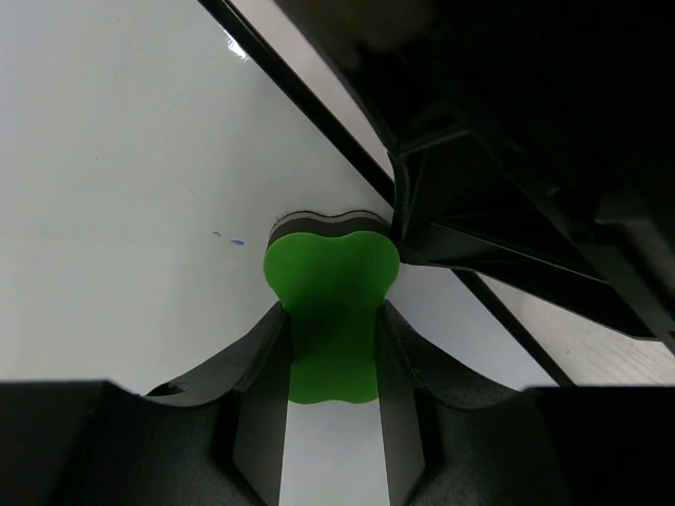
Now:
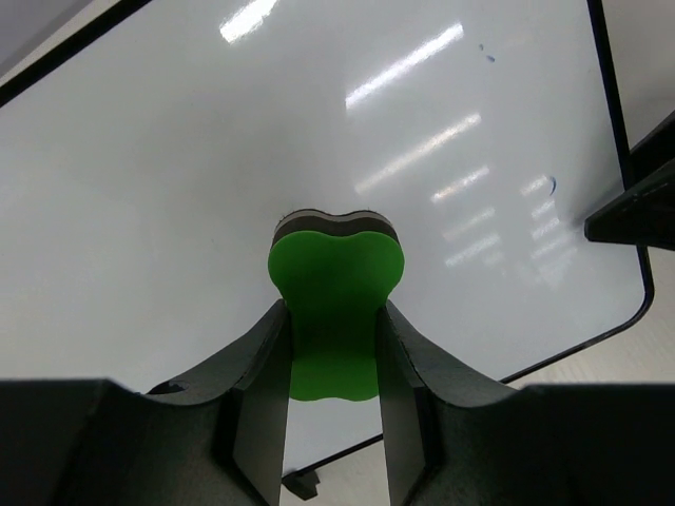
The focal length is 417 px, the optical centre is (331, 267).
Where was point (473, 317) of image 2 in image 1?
[333, 463]
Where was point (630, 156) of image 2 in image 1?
moved
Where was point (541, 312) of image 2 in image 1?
hidden
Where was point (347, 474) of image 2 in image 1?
out of view
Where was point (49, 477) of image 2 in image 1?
on the gripper
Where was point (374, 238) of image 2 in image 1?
moved
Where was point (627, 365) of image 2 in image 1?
hidden
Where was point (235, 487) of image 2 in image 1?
on the gripper
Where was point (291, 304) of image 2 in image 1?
on the gripper
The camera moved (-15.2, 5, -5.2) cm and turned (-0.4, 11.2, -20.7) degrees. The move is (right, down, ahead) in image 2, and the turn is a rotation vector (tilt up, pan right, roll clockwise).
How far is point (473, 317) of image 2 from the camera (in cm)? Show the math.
Same point in image 1: (333, 463)
Lens distortion: small
Without the rotation = (333, 463) rotated by (0.4, -11.2, 20.7) degrees = (180, 439)
Shift in x = 180 − 473 = -293 px
Pixels from centre = 180 − 331 = -151 px
Depth = (focal length × move right − pixels from centre × move ahead) / shift = (417 × (-15.2) − (-151) × (-5.2)) / (-293) = (-6338.4 − 785.2) / (-293) = -7123.6 / (-293) = 24.3 cm
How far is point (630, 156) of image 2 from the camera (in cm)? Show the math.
Same point in image 1: it moved, so can't triangulate
Depth ≈ 19.6 cm
